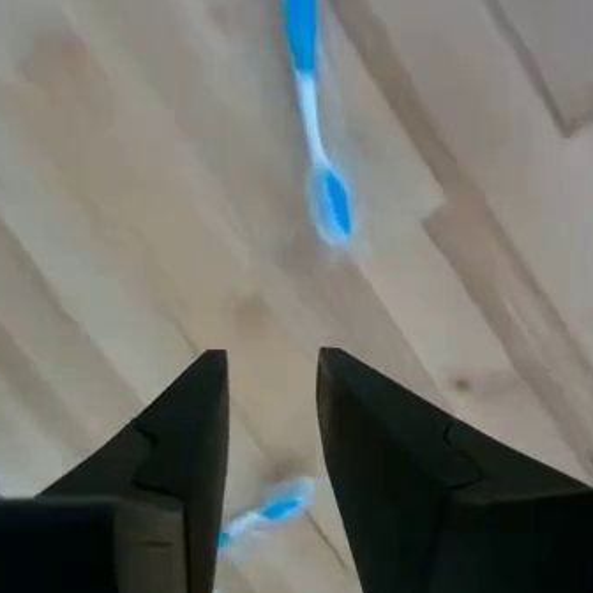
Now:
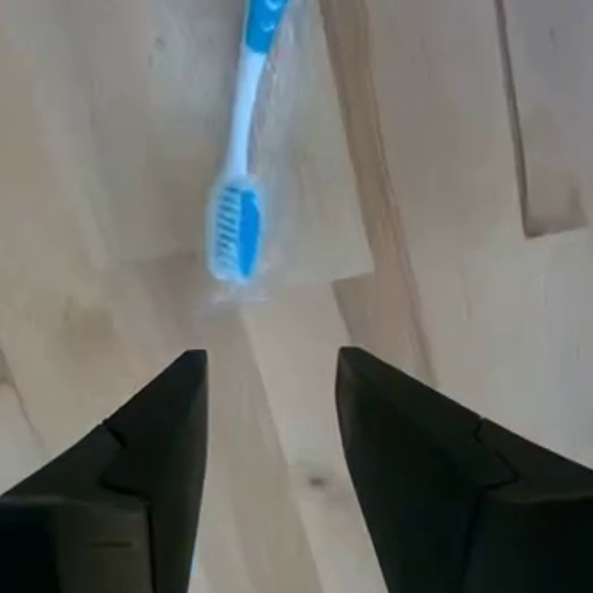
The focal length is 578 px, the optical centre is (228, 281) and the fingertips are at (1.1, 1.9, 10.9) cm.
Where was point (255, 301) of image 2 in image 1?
[363, 251]
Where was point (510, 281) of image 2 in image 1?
[566, 176]
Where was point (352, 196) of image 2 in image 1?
[409, 147]
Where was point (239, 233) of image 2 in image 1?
[333, 205]
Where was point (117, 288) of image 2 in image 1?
[261, 275]
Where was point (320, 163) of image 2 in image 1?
[376, 135]
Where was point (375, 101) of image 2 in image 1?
[402, 75]
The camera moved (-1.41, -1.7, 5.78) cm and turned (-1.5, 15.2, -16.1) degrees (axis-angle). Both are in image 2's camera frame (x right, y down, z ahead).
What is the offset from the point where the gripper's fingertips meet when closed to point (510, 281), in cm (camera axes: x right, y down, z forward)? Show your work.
In image 1: (566, 176)
Lens distortion: small
Without the rotation = (566, 176) rotated by (1.5, -15.2, 16.1) degrees = (402, 240)
Parallax in x = 402 − 510 = -108 px
Pixels from centre = 402 − 228 = 174 px
Depth = (focal length × move right − pixels from centre × move ahead) ÷ parallax = (578 × (-1.41) − 174 × 5.78) ÷ (-108) = (-814.98 − 1005.72) ÷ (-108) = -1820.7 ÷ (-108) = 16.9 cm
Right of the camera = (x − centre x) × depth ÷ focal length = (510 − 228) × 16.9 ÷ 578 = 8.2 cm
Down from the camera = (y − centre y) × depth ÷ focal length = (281 − 281) × 16.9 ÷ 578 = 0.0 cm
Offset = (right, down, depth) − fingertips = (8.2, 0.0, 16.9) − (1.1, 1.9, 10.9) = (7.1, -1.9, 6.0) cm
Between the fingers? no
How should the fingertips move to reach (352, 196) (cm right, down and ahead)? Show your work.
In image 1: (409, 147)
Lens distortion: small
Without the rotation = (409, 147) rotated by (1.5, -15.2, 16.1) degrees = (283, 171)
Parallax in x = 283 − 352 = -69 px
Pixels from centre = 283 − 228 = 55 px
Depth = (focal length × move right − pixels from centre × move ahead) ÷ parallax = (578 × (-1.41) − 55 × 5.78) ÷ (-69) = (-814.98 − 317.9) ÷ (-69) = -1132.88 ÷ (-69) = 16.4 cm
Right of the camera = (x − centre x) × depth ÷ focal length = (352 − 228) × 16.4 ÷ 578 = 3.5 cm
Down from the camera = (y − centre y) × depth ÷ focal length = (196 − 281) × 16.4 ÷ 578 = -2.4 cm
Offset = (right, down, depth) − fingertips = (3.5, -2.4, 16.4) − (1.1, 1.9, 10.9) = (2.4, -4.3, 5.5) cm
Between the fingers? no
